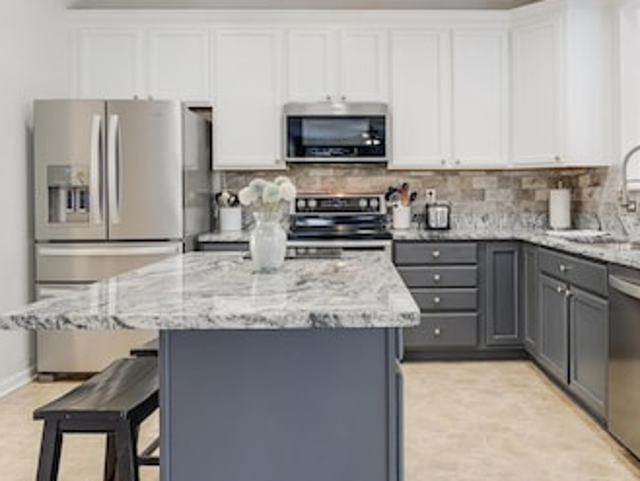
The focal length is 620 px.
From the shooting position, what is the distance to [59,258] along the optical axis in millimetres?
4027

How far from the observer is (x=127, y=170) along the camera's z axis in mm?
3956

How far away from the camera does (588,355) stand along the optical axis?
3097 millimetres

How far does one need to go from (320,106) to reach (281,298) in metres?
3.04

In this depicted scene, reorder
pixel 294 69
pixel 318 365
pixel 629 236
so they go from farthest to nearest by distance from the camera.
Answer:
pixel 294 69, pixel 629 236, pixel 318 365

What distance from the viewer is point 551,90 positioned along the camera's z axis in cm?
420

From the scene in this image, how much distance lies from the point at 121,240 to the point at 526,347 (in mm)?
2765

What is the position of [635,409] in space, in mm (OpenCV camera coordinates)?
(1320, 705, 2550)

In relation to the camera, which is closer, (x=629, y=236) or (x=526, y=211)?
(x=629, y=236)

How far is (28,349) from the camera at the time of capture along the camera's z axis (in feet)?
13.5

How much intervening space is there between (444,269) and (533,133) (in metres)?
1.19

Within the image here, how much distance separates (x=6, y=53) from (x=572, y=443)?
12.5 feet

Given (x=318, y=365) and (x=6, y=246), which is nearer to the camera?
(x=318, y=365)

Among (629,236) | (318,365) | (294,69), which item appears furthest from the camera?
(294,69)

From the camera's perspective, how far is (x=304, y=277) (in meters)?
2.01

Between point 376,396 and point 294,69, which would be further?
point 294,69

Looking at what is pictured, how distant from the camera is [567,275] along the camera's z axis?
11.0ft

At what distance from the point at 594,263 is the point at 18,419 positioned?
10.0 feet

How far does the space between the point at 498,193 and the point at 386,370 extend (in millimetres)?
3534

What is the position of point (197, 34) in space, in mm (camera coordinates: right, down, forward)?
(-882, -1507, 4524)

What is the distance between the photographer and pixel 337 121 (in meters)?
4.44

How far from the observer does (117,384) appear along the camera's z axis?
5.98ft

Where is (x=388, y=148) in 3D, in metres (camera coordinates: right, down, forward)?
(0.50, -0.66, 4.43)
